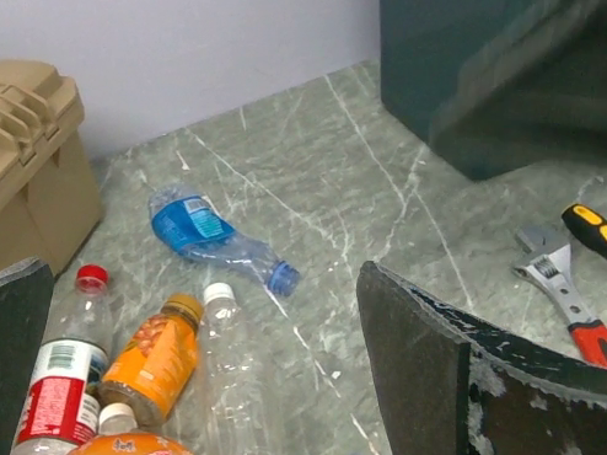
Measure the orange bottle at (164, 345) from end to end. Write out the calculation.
Real size ~ 11.6 cm
Endpoints: (130, 405), (193, 297)
Apparent size = sqrt((193 - 130)**2 + (405 - 297)**2) = 125 px
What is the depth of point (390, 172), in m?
0.657
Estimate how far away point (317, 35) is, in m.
0.796
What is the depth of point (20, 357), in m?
0.126
